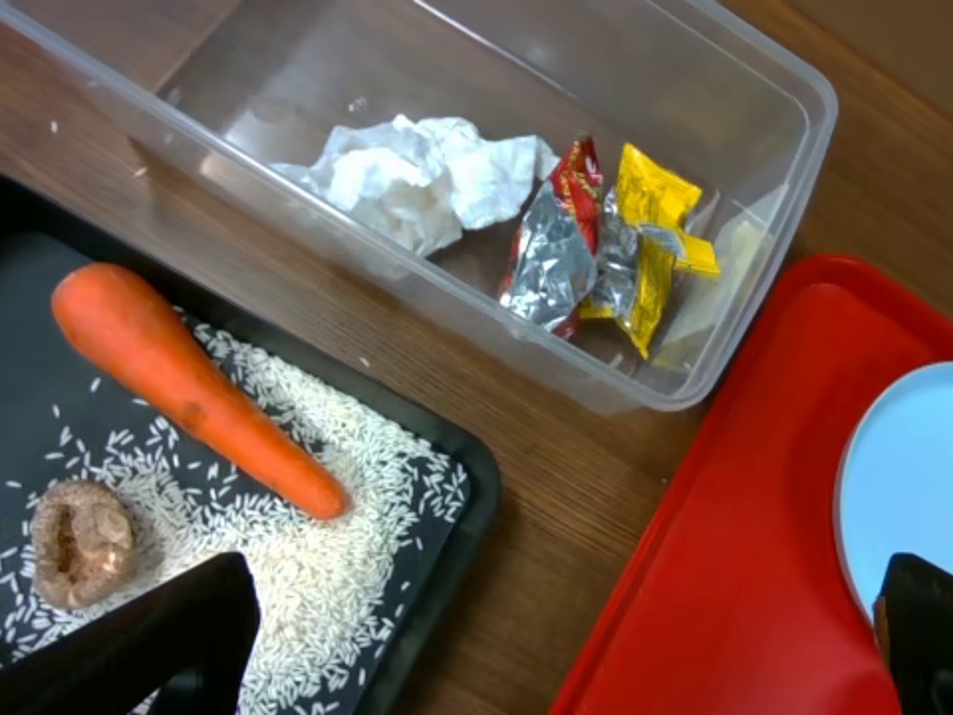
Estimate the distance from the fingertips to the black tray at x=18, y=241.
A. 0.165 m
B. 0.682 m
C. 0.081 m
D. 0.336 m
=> D
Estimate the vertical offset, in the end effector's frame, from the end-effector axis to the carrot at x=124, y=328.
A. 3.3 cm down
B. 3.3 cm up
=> A
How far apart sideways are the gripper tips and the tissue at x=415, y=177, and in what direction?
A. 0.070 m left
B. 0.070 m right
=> A
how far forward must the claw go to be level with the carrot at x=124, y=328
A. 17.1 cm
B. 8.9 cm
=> A
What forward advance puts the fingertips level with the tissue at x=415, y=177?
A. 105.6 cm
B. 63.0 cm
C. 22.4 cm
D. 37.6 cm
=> C
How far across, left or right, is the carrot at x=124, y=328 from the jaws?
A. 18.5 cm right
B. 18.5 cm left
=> B
